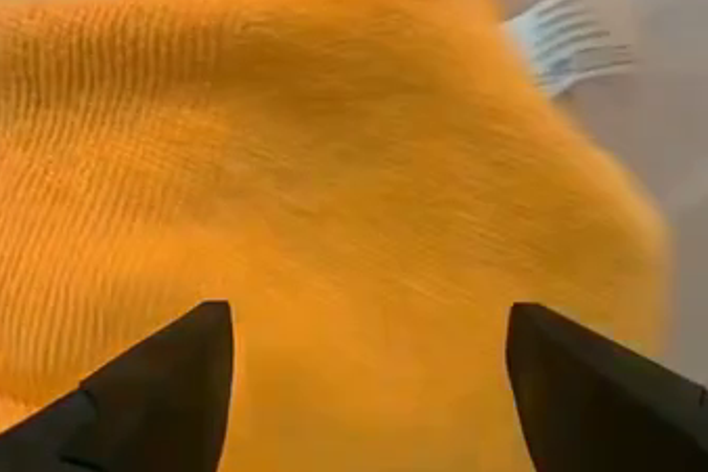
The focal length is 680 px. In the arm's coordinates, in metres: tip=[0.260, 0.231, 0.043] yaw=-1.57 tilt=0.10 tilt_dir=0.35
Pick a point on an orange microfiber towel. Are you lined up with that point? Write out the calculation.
Orange microfiber towel: at (271, 196)
Going straight down, the gripper lands at: (369, 252)
Error right in the image ≈ -0.022 m
Error up in the image ≈ 0.013 m
Image right, in the arm's axes = (cos(yaw), sin(yaw)) = (cos(-1.57), sin(-1.57)) = (0.001, -1.000)
Image up, in the arm's axes = (-sin(yaw), cos(yaw)) = (1.000, 0.001)
Move = error right * image right + error up * image up = -0.022 * (0.001, -1.000) + 0.013 * (1.000, 0.001) = (0.013, 0.022) m
New position = tip + move = (0.260, 0.231) + (0.013, 0.022) = (0.273, 0.253) m
Length of the move = sqrt(0.013^2 + 0.022^2) = 0.026 m
Lined up (within 0.02 m)? 0.026 >= 0.02, so no
